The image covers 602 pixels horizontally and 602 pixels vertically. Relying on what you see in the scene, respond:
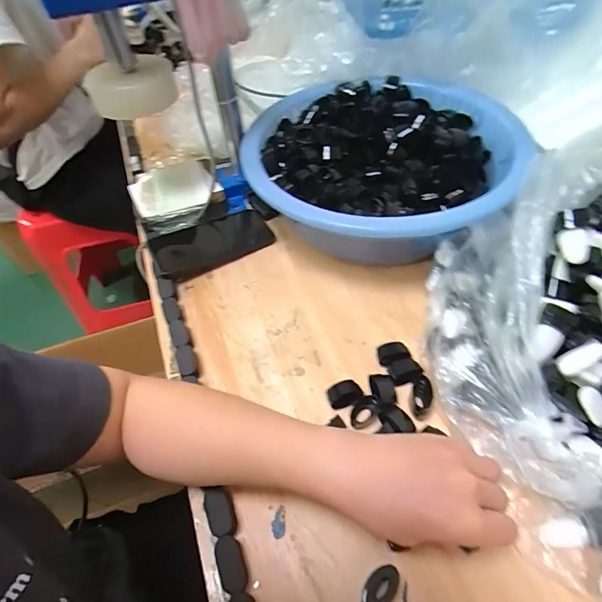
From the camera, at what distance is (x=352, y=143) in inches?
21.98

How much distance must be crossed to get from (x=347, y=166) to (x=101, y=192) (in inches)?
22.46

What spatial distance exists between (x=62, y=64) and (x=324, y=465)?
818 mm

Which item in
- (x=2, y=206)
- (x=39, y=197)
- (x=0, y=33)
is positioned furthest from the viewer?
(x=2, y=206)

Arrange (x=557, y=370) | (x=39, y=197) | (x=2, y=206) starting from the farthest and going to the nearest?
(x=2, y=206) → (x=39, y=197) → (x=557, y=370)

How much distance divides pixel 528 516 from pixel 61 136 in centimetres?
96.4

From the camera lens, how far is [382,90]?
59.9 centimetres

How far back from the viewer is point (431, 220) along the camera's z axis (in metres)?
0.38

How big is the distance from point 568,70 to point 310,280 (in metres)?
0.47

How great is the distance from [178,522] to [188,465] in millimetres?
253

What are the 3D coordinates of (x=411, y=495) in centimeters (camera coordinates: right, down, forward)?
(6.7, 11.8, 23.1)

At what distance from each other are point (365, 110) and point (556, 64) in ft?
0.86

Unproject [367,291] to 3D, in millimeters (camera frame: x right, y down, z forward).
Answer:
(81, -11, 463)

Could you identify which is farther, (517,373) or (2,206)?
(2,206)

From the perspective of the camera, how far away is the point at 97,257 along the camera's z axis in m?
1.49

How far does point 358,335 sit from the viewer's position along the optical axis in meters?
0.42

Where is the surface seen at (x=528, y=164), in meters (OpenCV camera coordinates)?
(0.257, -0.154, 0.428)

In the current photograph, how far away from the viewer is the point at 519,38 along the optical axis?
51.7 cm

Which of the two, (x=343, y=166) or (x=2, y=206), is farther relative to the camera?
(x=2, y=206)

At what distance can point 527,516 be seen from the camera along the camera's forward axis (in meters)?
0.29

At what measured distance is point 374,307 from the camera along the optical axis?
1.458 ft

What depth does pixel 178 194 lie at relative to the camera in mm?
543
